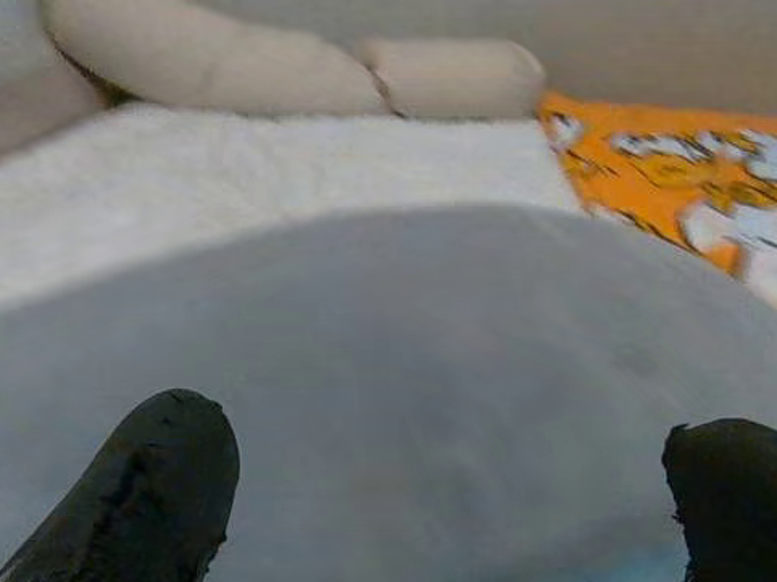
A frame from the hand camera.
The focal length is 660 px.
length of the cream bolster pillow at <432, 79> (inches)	9.8
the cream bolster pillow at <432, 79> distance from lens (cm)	95.5
